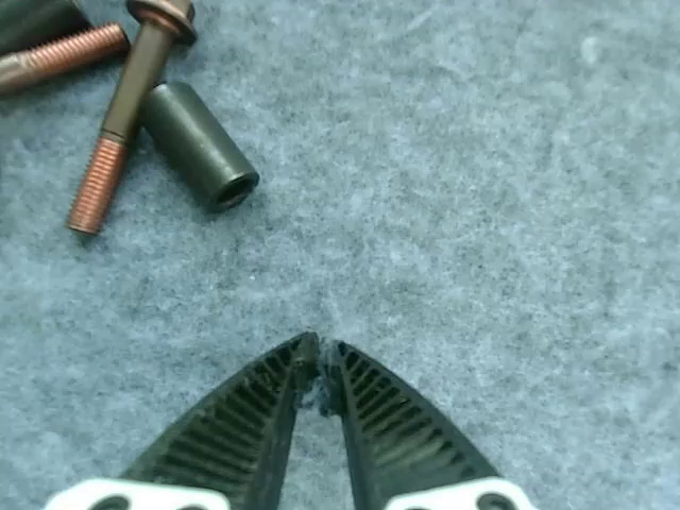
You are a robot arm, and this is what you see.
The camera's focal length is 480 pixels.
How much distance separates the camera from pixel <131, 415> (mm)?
133 millimetres
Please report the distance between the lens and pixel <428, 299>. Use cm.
13.9 centimetres
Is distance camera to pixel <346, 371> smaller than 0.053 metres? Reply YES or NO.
NO
